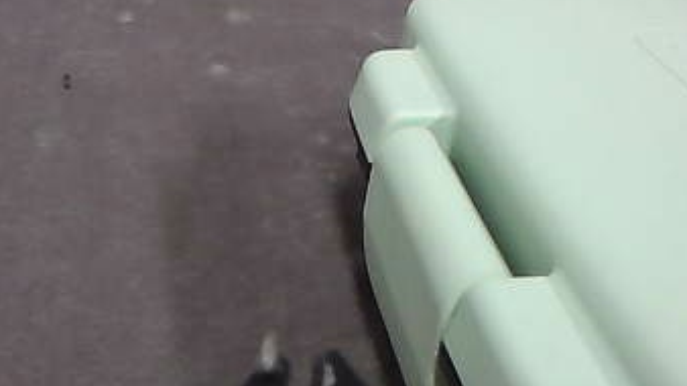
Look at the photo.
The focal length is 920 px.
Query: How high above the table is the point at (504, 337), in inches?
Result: 3.0
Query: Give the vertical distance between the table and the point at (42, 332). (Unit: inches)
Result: 0.0
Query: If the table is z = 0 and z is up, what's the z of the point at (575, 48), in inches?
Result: 3.4
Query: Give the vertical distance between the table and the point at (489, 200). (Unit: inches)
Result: 2.8
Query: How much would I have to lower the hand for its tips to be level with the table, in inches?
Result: 4.8
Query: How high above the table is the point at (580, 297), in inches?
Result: 3.2
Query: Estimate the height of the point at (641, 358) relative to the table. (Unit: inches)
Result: 3.3
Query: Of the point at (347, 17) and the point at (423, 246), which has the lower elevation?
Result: point at (347, 17)
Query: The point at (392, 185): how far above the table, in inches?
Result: 2.6
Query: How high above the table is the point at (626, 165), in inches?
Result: 3.5
